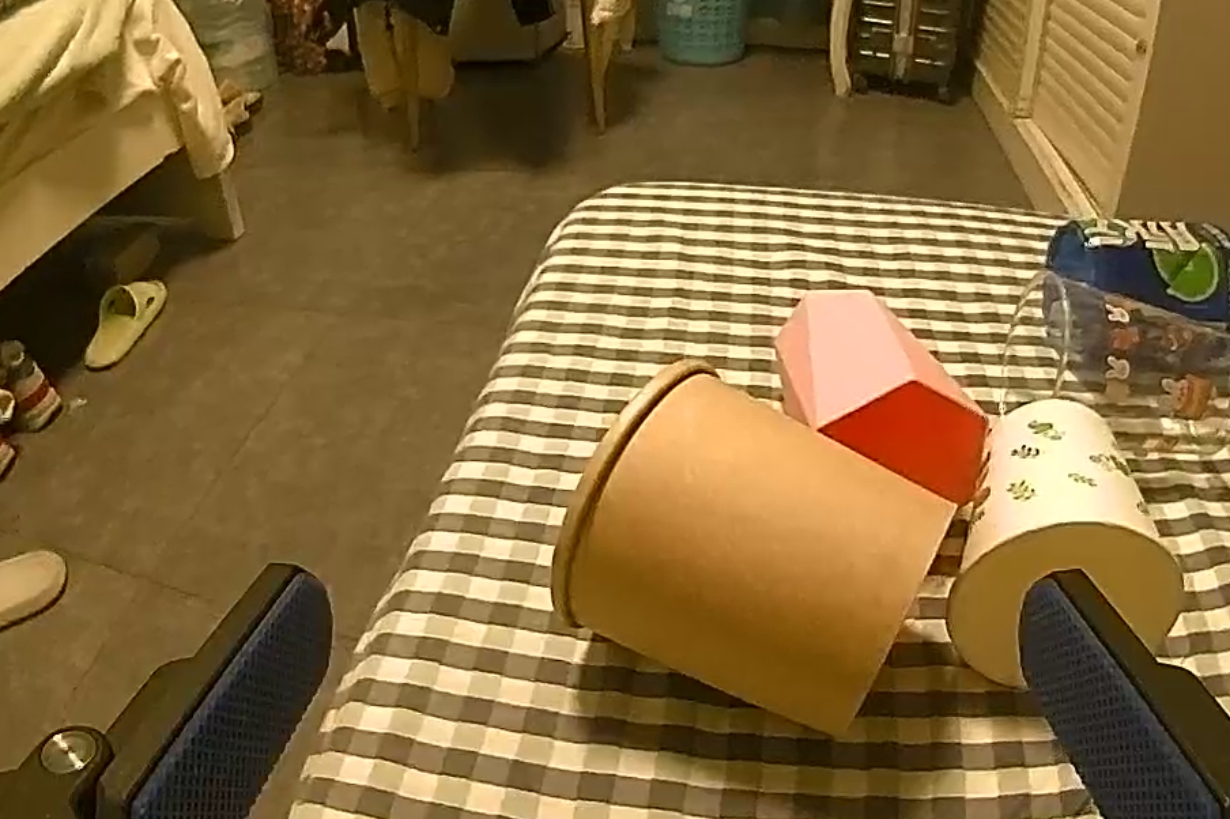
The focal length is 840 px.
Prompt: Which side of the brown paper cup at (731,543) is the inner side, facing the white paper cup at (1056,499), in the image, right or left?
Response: Right

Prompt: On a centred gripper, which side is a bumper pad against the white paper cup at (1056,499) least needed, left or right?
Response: Left

